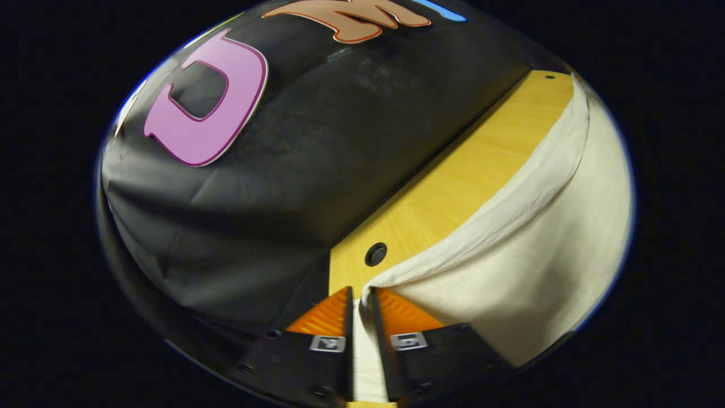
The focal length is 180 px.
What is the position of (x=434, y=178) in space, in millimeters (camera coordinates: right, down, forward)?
(130, -60, 304)

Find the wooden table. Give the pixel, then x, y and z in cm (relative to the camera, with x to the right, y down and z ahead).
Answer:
(453, 181), at (14.8, -4.8, 26.6)

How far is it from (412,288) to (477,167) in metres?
0.229

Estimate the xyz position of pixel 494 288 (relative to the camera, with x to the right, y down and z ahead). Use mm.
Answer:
(111, 77, 107)

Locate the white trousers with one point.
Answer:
(538, 249)

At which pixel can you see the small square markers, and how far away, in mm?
(327, 343), 62 mm

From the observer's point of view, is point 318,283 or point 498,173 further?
point 318,283

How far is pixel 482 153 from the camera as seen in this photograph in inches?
9.62

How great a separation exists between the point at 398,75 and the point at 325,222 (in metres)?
0.326

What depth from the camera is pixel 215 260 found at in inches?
11.16

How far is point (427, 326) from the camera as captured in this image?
0.253 ft

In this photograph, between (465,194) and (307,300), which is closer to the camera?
(465,194)

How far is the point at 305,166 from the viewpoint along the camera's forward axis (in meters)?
0.264

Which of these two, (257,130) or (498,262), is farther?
(257,130)

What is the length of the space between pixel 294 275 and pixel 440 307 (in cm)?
34.7

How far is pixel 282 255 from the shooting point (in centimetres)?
34.5

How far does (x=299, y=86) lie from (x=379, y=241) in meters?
0.310

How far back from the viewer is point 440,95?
0.775ft

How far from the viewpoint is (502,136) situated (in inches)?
8.76

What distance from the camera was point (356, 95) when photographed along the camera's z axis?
214mm
